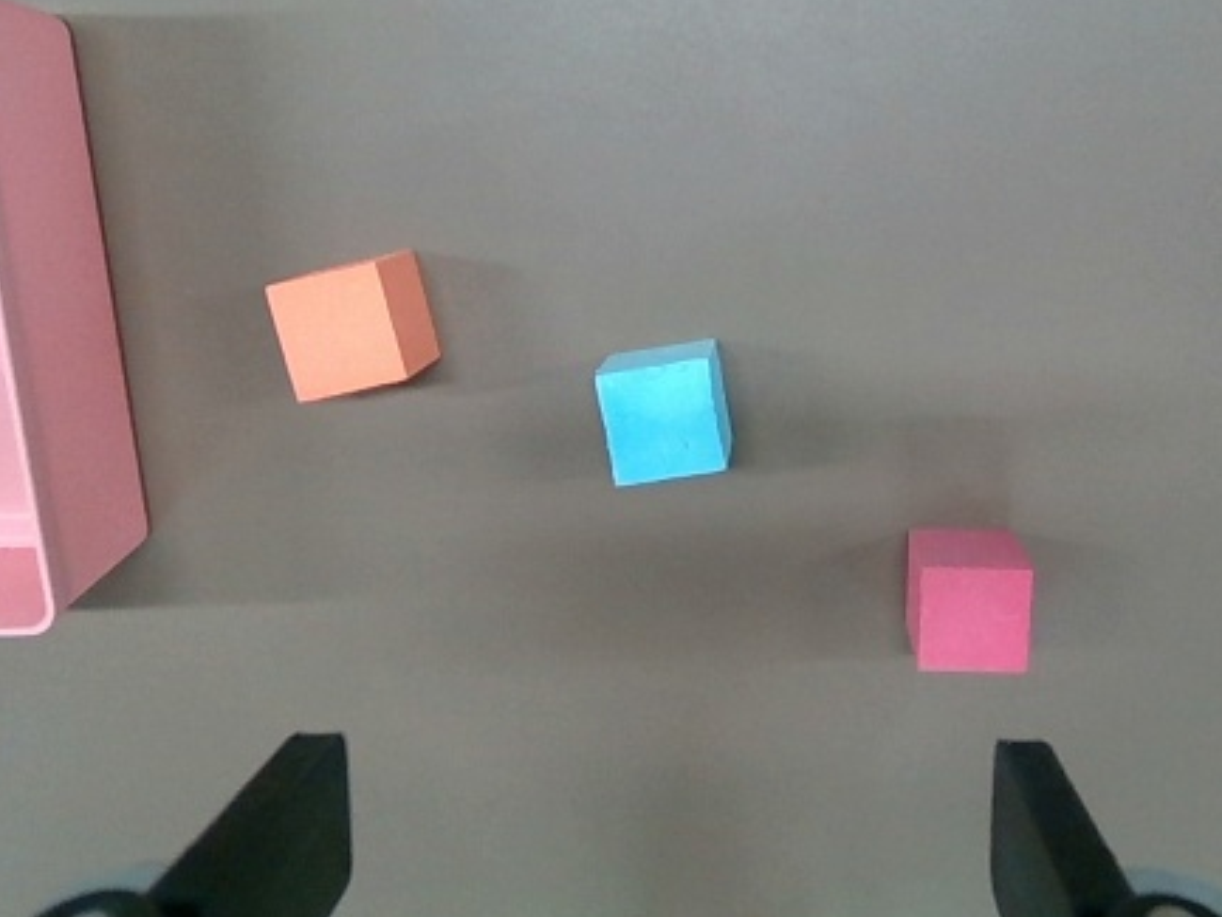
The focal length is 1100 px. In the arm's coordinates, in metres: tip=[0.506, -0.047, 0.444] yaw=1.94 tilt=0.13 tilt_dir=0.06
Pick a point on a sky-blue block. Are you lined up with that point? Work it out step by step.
Sky-blue block: at (664, 410)
Spot straight below the gripper: (759, 288)
Error right in the picture ≈ -0.046 m
Error up in the picture ≈ -0.051 m
Picture right, in the arm's axes = (cos(yaw), sin(yaw)) = (cos(1.94), sin(1.94)) = (-0.361, 0.933)
Picture up, in the arm's axes = (-sin(yaw), cos(yaw)) = (-0.933, -0.361)
Move = error right × picture right + error up × picture up = -0.046 × (-0.361, 0.933) + (-0.051) × (-0.933, -0.361) = (0.064, -0.025) m
Goal = tip + move = (0.506, -0.047) + (0.064, -0.025) = (0.570, -0.072) m
Distance to move = √(0.064² + (-0.025)²) = 0.069 m
Lined up (within 0.02 m)? 0.069 ≥ 0.02, so no
